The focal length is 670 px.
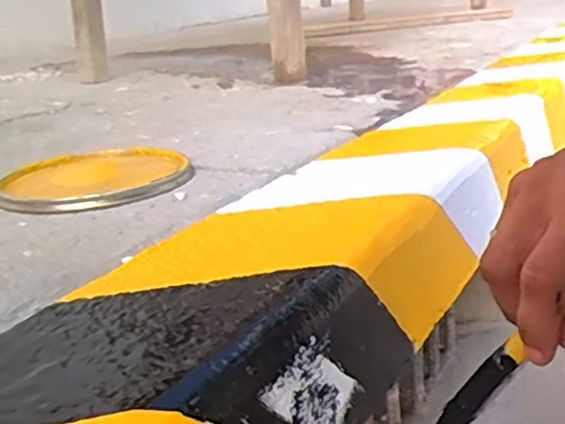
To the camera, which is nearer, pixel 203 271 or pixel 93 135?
pixel 203 271

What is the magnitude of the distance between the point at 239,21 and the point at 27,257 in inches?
99.78

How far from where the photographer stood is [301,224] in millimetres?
422

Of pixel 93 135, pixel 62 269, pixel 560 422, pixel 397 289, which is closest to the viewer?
pixel 62 269

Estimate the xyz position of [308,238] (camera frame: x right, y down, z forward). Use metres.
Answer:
(0.015, 0.016, 0.396)

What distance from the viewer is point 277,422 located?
0.300 metres

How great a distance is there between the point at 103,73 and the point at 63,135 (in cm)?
52.3

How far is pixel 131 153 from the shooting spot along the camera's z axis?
610 millimetres

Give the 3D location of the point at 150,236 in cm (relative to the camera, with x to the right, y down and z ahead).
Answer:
(-8.2, 1.5, 41.7)

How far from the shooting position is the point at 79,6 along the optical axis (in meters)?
1.197

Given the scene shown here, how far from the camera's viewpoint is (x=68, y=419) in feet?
0.803

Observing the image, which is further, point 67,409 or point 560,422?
point 560,422

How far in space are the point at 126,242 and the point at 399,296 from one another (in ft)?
0.564

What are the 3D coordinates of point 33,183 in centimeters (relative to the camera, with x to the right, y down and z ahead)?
(-20.2, -2.3, 54.7)

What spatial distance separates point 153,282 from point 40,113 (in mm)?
640

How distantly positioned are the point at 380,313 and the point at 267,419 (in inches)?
4.84

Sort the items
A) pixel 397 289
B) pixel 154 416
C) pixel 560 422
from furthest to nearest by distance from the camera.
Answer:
1. pixel 560 422
2. pixel 397 289
3. pixel 154 416

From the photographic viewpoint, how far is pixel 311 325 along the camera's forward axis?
0.329 m

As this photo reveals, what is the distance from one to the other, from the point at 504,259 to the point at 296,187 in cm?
22.2

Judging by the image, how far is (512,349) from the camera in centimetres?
32.5

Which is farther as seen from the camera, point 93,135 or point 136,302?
point 93,135

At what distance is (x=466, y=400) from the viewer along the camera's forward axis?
1.103 feet

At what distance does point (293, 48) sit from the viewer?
99.7cm
